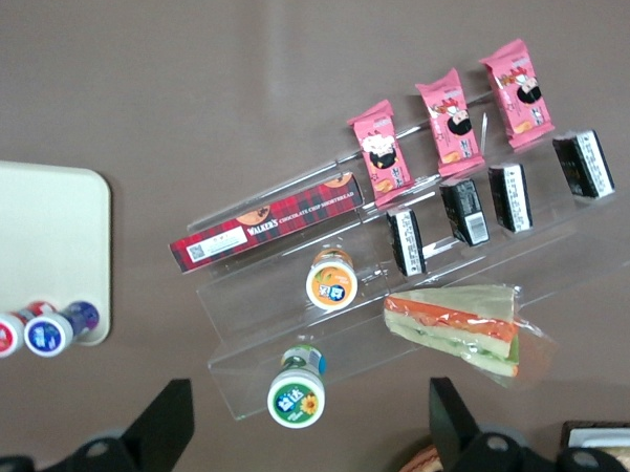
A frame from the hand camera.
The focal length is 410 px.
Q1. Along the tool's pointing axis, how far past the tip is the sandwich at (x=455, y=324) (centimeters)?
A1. 22.9 centimeters or so.

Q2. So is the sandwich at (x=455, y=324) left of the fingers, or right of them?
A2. That's right.

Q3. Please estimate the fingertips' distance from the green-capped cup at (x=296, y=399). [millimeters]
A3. My estimate: 252 millimeters.

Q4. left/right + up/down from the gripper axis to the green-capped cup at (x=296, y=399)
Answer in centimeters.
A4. It's 3.4 centimeters to the left and 12.5 centimeters down.

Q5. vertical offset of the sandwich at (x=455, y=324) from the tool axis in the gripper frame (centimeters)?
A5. The TCP, moving up or down in the end effector's frame to center on the sandwich at (x=455, y=324), needs to go 5.5 centimeters down.

